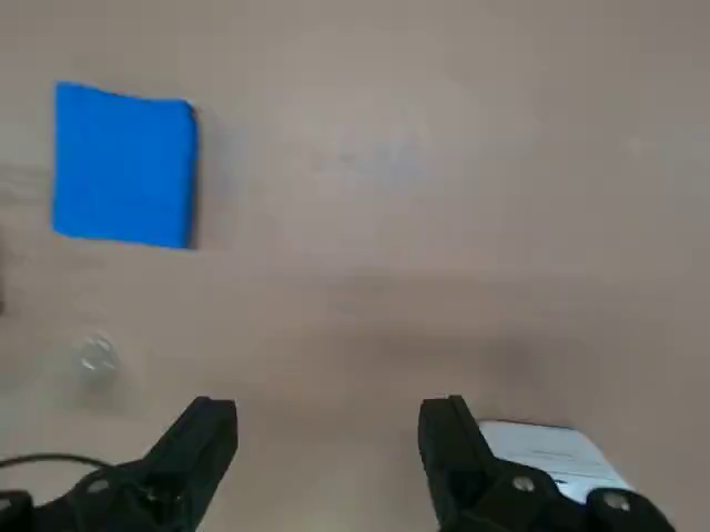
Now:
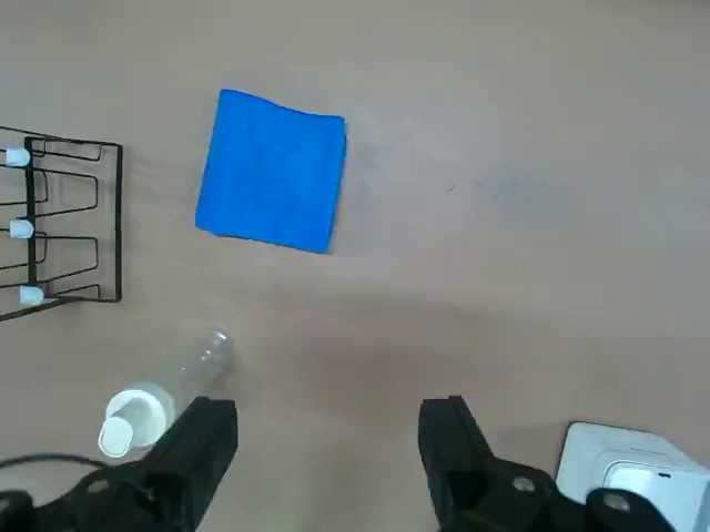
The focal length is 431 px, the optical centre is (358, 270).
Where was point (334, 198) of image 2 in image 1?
[183, 189]
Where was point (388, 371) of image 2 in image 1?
[273, 370]
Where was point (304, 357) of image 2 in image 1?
[185, 359]
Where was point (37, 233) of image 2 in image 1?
out of view
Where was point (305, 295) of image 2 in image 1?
[178, 294]
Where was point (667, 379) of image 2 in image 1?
[586, 365]
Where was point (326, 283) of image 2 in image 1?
[197, 279]
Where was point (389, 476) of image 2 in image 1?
[288, 481]
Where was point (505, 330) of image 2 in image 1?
[393, 320]
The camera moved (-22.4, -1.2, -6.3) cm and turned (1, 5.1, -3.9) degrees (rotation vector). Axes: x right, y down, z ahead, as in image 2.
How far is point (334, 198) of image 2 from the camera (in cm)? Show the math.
In image 1: (183, 189)
Lens distortion: small
With the camera's turn undone = (183, 189) rotated by (-1, -5.1, 3.9) degrees = (143, 180)
Shift in x = 143 - 334 = -191 px
Pixels from centre = 143 - 358 = -215 px
Depth = (focal length * move right - pixels from centre * move ahead) / shift = (431 * (-22.4) - (-215) * (-6.3)) / (-191) = (-9654.4 - 1354.5) / (-191) = -11008.9 / (-191) = 57.6 cm
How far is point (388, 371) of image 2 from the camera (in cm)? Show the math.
In image 1: (273, 370)
Lens distortion: small
With the camera's turn undone = (273, 370) rotated by (-1, -5.1, 3.9) degrees = (225, 373)
Shift in x = 225 - 388 = -163 px
Pixels from centre = 225 - 358 = -133 px
Depth = (focal length * move right - pixels from centre * move ahead) / shift = (431 * (-22.4) - (-133) * (-6.3)) / (-163) = (-9654.4 - 837.9) / (-163) = -10492.3 / (-163) = 64.4 cm
